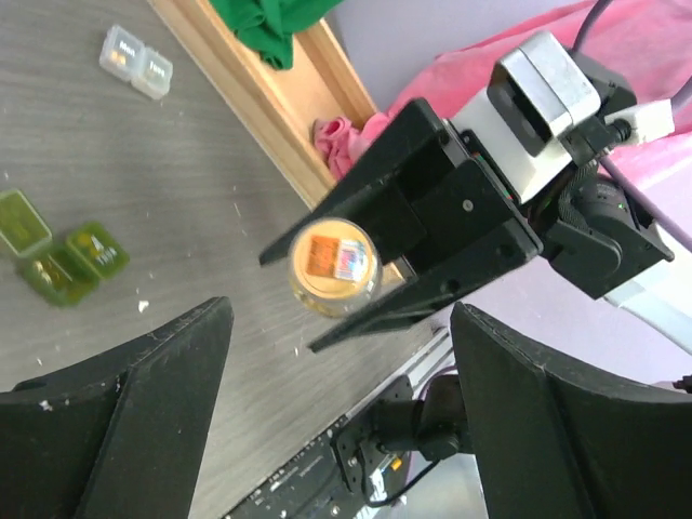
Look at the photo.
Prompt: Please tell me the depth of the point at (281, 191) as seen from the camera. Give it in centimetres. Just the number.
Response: 52.6

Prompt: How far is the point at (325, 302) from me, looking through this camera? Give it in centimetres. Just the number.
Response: 19.3

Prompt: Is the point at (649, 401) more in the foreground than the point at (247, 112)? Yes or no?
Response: yes

